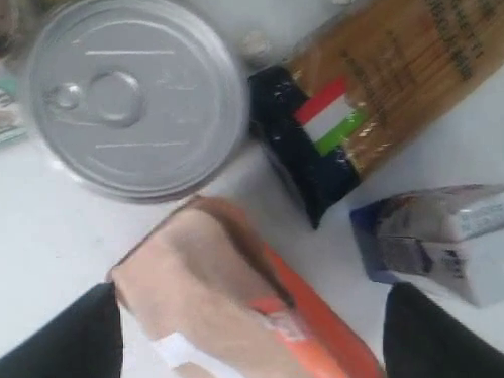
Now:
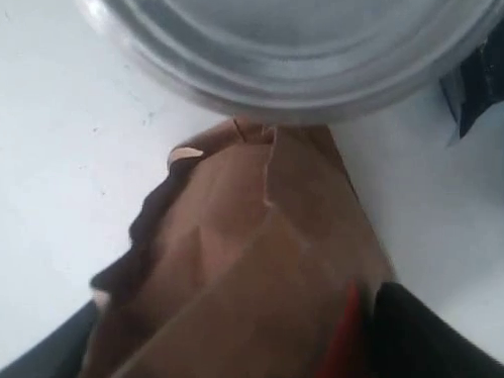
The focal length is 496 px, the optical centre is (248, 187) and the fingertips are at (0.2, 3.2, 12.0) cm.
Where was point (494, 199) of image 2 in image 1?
[353, 271]
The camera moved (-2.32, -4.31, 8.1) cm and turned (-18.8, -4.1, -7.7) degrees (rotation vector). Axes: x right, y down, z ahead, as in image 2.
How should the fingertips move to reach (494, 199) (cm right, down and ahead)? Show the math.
Match in image 1: (353, 271)
Lens distortion: small
Without the rotation = (353, 271) rotated by (18.8, 4.1, 7.7) degrees = (389, 123)
Disparity in x = 389 - 494 = -105 px
Pixels from centre = 389 - 248 = 141 px
Depth = (focal length × move right - pixels from centre × move ahead) / disparity = (496 × (-2.32) - 141 × 8.1) / (-105) = (-1150.72 - 1142.1) / (-105) = -2292.82 / (-105) = 21.8 cm
Right of the camera = (x - centre x) × depth / focal length = (494 - 248) × 21.8 / 496 = 10.8 cm
Down from the camera = (y - centre y) × depth / focal length = (199 - 187) × 21.8 / 496 = 0.5 cm
Offset = (right, down, depth) - fingertips = (10.8, 0.5, 21.8) - (0.2, 3.2, 12.0) = (10.6, -2.7, 9.8) cm
Between the fingers? no
